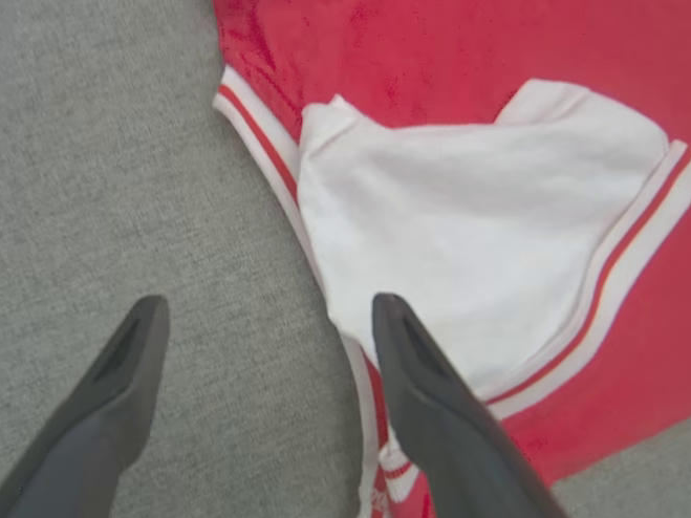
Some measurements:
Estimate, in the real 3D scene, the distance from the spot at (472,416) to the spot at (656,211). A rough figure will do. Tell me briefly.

The real-world distance between the spot at (472,416) and the spot at (656,211) is approximately 146 mm.

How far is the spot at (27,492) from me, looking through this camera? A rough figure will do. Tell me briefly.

The camera sees the spot at (27,492) at a depth of 56 mm.

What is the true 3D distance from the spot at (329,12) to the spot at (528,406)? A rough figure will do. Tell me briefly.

Measured point to point, the spot at (329,12) and the spot at (528,406) are 146 mm apart.

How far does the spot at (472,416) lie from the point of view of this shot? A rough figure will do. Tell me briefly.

In camera coordinates, the spot at (472,416) has a depth of 79 mm.

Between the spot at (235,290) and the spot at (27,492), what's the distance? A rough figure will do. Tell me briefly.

Straight-line distance, the spot at (235,290) to the spot at (27,492): 110 mm.

